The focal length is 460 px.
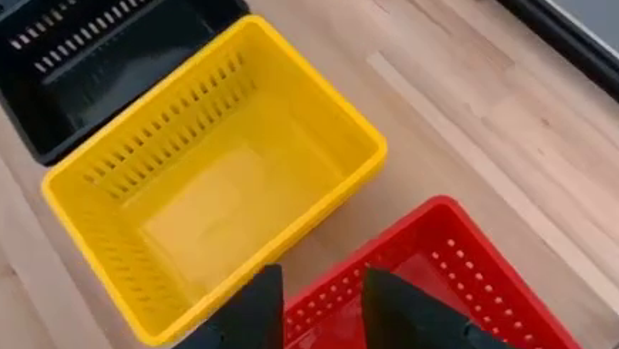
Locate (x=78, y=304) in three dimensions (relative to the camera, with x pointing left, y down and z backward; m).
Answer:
(0.228, 0.128, -0.438)

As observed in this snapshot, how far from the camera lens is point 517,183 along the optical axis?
44.4 centimetres

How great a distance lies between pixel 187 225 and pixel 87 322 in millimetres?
228

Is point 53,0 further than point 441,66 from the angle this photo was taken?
No

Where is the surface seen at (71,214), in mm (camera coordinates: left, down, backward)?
(128, 21, -241)

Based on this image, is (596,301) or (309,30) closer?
(596,301)

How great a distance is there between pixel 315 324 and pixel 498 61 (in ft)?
1.159

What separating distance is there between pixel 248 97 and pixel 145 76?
0.087 metres

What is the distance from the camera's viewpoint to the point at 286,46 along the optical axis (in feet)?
0.840

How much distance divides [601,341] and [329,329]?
152mm

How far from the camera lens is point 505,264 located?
21.2 centimetres

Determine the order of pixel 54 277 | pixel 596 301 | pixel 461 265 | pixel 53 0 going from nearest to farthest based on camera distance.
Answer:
pixel 461 265 → pixel 596 301 → pixel 53 0 → pixel 54 277

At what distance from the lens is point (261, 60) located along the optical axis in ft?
0.929

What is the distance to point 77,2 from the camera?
0.321 m

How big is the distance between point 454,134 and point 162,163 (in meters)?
0.293

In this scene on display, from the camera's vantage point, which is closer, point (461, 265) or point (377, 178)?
point (461, 265)

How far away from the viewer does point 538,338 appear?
0.709 ft

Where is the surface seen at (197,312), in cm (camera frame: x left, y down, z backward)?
(5.4, 6.6, -21.5)

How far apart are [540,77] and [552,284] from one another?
274mm

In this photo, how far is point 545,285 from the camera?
0.273 m

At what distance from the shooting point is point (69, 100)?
0.335 meters

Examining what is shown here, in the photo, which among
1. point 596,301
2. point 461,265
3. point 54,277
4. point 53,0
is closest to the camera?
point 461,265

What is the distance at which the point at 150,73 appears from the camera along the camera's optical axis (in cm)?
33.6
